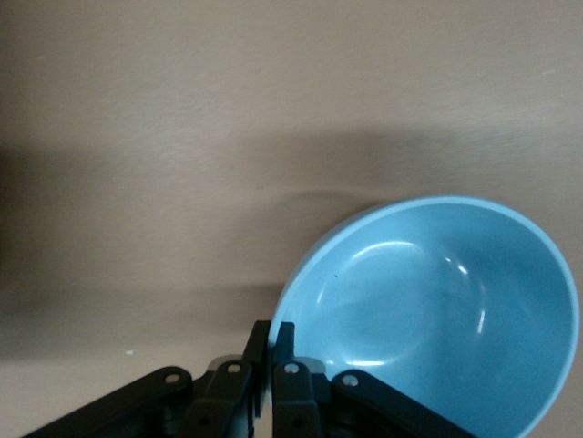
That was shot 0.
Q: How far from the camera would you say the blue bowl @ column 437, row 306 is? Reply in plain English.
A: Somewhere near 18.8 cm.
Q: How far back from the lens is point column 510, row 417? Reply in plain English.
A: Depth: 15.8 cm.
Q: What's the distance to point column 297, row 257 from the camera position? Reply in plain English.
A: 19.4 cm from the camera.
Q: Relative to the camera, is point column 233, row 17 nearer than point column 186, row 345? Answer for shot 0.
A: yes
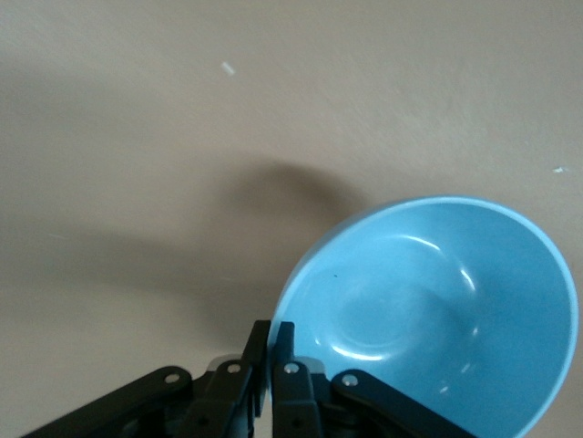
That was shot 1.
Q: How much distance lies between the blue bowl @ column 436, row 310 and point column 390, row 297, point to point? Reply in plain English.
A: Roughly 2.7 cm.
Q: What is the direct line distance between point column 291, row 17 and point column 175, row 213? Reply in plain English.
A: Estimated: 12.5 cm.
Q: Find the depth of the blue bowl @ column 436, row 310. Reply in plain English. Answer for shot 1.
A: Somewhere near 19.1 cm.
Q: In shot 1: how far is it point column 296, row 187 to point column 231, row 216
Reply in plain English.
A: I get 4.3 cm.
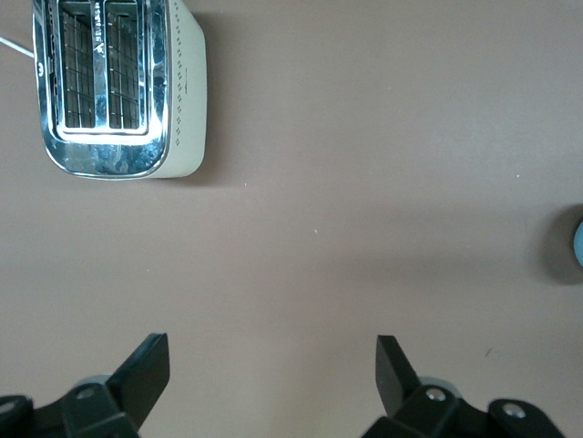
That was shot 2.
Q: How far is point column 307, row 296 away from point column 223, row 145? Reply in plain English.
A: approx 28.9 cm
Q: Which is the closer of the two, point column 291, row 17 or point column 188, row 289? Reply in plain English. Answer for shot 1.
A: Point column 291, row 17 is nearer.
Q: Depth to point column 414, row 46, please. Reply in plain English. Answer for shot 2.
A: Looks like 55.2 cm.
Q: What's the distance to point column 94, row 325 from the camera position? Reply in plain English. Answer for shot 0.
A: Maybe 19.8 cm.
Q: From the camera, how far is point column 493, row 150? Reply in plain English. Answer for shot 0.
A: Approximately 18.7 cm.
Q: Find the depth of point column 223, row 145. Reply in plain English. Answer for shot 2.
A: That's 57.8 cm.
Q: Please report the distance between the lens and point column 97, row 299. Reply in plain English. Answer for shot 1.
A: Estimated at 21.1 cm.
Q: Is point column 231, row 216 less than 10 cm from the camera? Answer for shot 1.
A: no
